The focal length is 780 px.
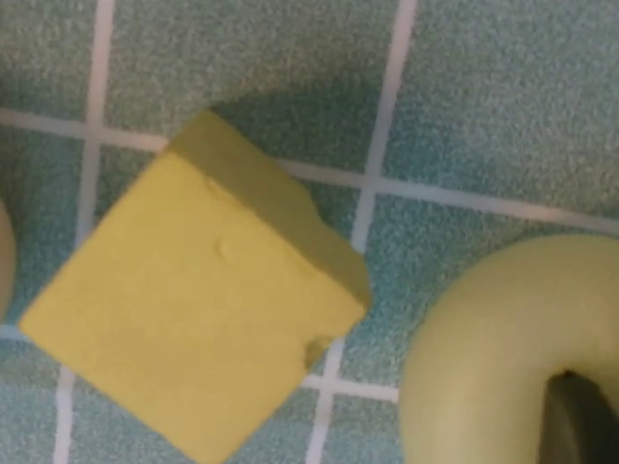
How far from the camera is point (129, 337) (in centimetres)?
10.5

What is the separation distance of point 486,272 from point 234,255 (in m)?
0.044

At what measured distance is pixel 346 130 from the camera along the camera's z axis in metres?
0.132

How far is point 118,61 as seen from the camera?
13.0 centimetres

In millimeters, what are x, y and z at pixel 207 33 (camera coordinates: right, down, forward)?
(-17, -32, 128)

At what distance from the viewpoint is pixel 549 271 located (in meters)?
0.118

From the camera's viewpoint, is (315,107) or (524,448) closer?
(524,448)

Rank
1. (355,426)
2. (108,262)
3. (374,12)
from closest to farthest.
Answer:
(108,262), (374,12), (355,426)

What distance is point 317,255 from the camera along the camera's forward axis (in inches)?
4.17

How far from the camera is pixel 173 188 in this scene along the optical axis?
0.099m

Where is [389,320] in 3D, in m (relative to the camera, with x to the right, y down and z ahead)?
(0.015, 0.016, 0.141)

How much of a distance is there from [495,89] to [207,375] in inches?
2.62

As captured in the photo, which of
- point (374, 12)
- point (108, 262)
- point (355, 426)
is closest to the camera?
point (108, 262)

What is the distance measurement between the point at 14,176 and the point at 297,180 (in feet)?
0.160

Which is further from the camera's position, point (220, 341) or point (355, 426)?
point (355, 426)

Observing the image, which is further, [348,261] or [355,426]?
[355,426]

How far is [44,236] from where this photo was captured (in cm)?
13.8

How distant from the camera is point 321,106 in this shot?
0.430 ft

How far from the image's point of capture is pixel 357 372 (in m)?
0.144

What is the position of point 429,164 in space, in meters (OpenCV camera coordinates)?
(0.020, -0.011, 0.133)

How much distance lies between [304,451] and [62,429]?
0.151ft
